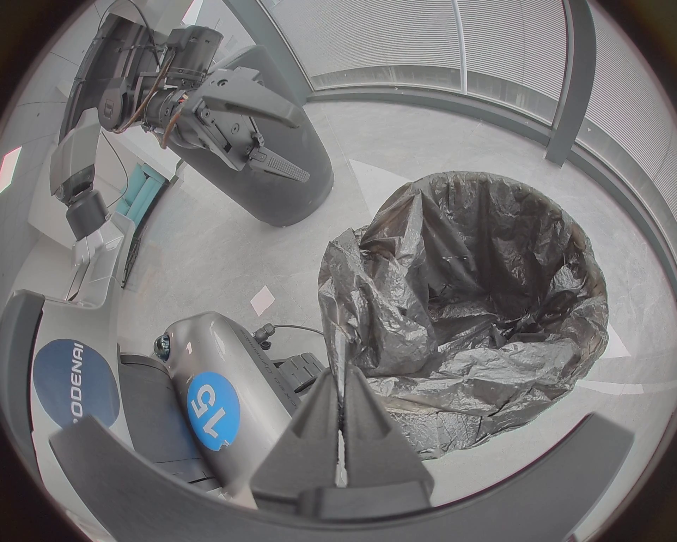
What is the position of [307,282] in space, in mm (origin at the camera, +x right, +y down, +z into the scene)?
(-79, 28, 466)

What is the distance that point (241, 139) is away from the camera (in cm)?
15.0

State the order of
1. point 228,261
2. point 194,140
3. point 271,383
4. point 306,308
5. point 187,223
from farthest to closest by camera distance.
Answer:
point 187,223 > point 228,261 > point 306,308 > point 271,383 > point 194,140

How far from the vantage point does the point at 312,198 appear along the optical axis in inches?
19.77

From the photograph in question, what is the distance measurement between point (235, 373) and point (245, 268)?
462 mm

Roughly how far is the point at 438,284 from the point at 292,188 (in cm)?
40.7

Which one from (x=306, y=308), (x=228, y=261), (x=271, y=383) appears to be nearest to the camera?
(x=271, y=383)

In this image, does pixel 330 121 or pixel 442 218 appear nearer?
pixel 442 218

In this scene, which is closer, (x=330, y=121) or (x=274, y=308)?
(x=274, y=308)

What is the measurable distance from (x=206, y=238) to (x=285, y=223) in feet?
1.795

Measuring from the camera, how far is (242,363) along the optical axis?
0.200 metres

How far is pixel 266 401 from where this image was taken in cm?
17.1

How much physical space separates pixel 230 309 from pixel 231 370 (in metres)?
0.423

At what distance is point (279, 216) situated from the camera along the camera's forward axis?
516 millimetres

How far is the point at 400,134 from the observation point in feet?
1.808

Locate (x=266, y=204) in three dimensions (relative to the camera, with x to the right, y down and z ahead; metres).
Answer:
(-0.194, -0.183, 0.457)

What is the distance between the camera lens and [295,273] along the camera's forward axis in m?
0.490

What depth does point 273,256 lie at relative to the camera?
1.800ft

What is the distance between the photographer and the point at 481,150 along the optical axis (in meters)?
0.406

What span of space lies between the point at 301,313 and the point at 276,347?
11.1cm

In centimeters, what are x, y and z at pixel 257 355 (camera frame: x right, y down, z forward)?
(-11.5, 11.9, 23.2)

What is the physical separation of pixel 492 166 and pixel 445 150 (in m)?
0.155

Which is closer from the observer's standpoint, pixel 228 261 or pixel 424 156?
pixel 424 156
